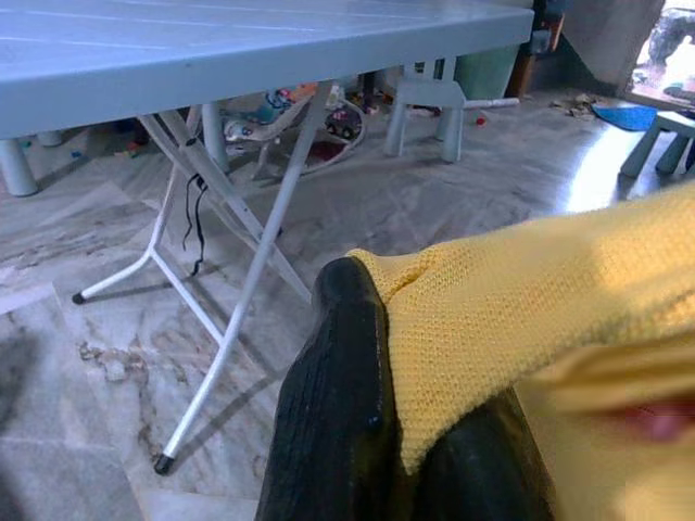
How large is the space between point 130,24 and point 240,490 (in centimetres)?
74.4

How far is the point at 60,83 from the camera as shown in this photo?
1.097 ft

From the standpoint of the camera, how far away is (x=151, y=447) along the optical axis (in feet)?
2.75

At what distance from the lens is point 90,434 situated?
2.781 feet

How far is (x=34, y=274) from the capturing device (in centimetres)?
117.7

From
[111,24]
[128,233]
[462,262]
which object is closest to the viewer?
[462,262]

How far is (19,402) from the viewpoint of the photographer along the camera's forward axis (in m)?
0.89

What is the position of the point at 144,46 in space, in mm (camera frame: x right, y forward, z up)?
(-192, 409, 197)

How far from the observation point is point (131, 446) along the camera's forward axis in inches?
32.99

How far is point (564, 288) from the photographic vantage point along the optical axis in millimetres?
65

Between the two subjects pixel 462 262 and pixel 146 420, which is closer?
pixel 462 262

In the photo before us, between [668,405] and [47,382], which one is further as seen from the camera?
[47,382]

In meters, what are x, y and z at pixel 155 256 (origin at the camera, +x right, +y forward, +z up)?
(-0.472, 1.064, 0.004)

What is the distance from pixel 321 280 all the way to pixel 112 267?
131.2 centimetres

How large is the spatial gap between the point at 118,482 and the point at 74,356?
33.5 cm

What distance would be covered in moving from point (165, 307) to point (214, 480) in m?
0.48

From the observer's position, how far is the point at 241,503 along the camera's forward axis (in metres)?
0.78

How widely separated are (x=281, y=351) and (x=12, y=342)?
606 millimetres

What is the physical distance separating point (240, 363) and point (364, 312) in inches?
39.20

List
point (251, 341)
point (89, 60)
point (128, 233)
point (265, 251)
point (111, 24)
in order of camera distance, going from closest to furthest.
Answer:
point (89, 60), point (111, 24), point (265, 251), point (251, 341), point (128, 233)

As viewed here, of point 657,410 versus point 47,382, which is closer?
point 657,410

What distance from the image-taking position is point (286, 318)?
112.8cm

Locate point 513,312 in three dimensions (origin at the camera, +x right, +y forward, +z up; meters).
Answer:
(0.023, 0.064, -0.008)
